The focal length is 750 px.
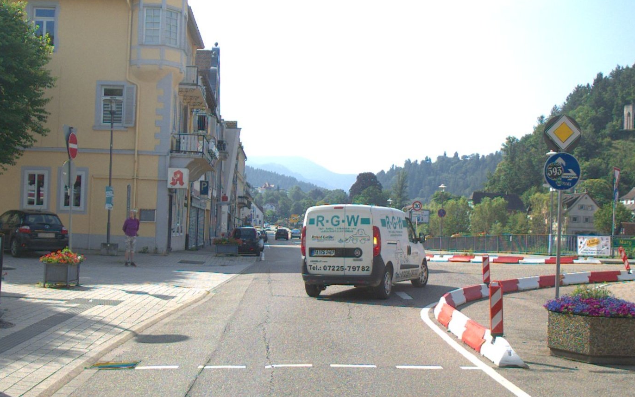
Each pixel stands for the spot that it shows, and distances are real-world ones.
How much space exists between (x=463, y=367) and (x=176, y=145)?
24.8 meters

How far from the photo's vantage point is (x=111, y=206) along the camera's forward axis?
94.7ft

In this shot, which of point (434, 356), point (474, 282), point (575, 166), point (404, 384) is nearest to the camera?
point (404, 384)

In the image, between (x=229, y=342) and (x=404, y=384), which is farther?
(x=229, y=342)

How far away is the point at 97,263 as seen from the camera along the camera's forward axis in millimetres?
23744

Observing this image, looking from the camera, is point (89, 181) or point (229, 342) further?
point (89, 181)

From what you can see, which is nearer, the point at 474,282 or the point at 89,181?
the point at 474,282

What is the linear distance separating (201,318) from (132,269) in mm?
11064

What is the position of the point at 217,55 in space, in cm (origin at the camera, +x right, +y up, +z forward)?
(-818, 1116, 6135)

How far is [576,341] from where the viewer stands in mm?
8819

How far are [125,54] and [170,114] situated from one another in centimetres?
309

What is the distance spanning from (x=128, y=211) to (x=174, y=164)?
6.70 m

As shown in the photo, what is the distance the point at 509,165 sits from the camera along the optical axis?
899 centimetres

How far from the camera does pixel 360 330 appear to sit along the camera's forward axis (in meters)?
10.6

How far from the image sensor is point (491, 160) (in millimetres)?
9098

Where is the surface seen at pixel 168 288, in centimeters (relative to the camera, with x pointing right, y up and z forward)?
(-333, -192, 1654)

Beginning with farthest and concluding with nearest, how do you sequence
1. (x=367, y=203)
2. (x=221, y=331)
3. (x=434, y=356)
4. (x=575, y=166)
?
(x=367, y=203), (x=575, y=166), (x=221, y=331), (x=434, y=356)

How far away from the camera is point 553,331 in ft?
29.2

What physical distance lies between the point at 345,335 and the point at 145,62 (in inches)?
911

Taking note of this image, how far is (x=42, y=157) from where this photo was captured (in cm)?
3130

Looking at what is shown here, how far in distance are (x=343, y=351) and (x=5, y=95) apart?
20160 millimetres

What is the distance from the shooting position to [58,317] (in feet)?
35.9

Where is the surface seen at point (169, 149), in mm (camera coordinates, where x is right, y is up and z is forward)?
(-6216, 1968, 31291)
